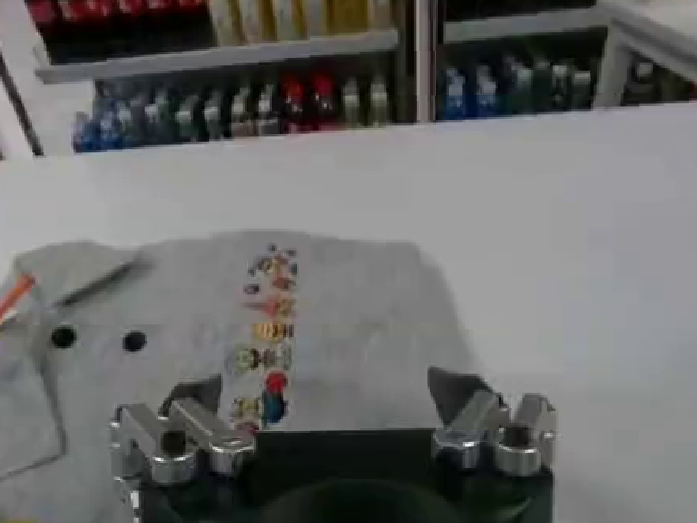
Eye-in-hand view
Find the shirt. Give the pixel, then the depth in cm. (198, 346), 32.1 cm
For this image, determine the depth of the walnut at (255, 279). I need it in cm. I'd need a view that shows the walnut, and this one doesn't.
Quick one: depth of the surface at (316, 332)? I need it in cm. roughly 32.3 cm
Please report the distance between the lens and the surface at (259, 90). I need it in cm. roughly 144.5 cm
